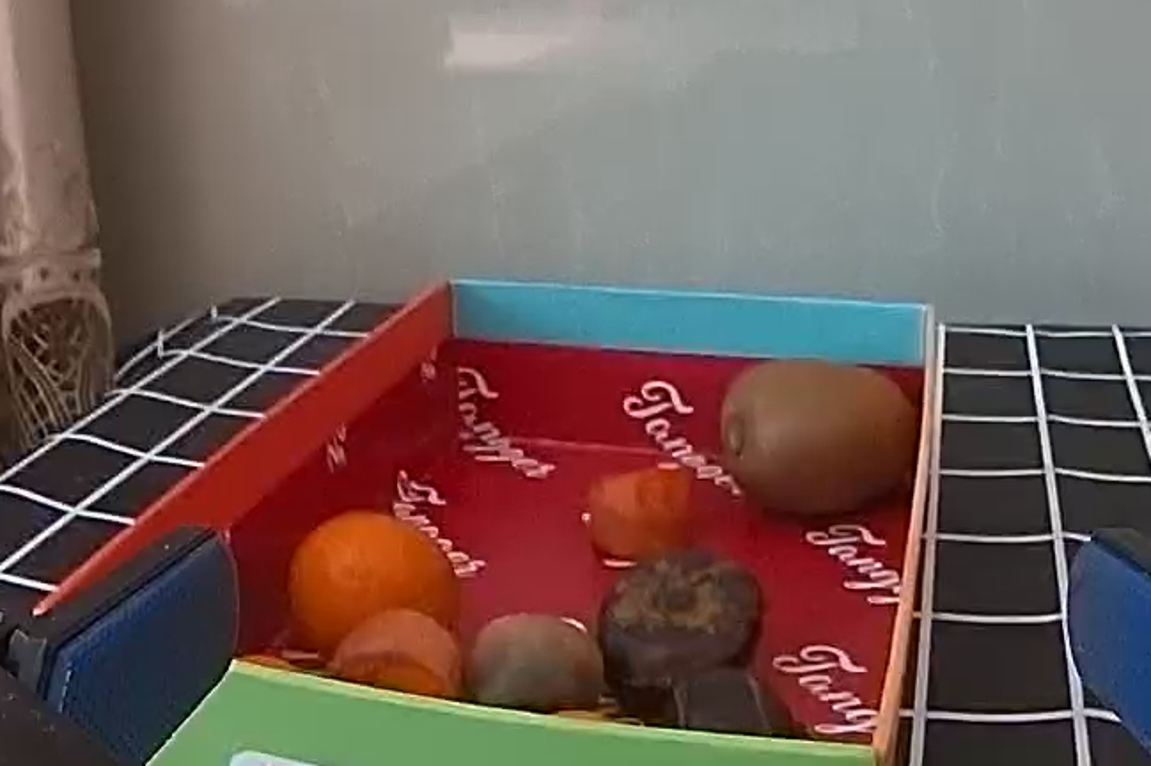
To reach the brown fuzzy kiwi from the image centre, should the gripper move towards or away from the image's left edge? away from
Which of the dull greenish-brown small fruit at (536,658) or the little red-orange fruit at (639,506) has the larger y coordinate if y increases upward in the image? the little red-orange fruit
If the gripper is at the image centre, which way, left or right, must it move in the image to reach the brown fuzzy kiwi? right
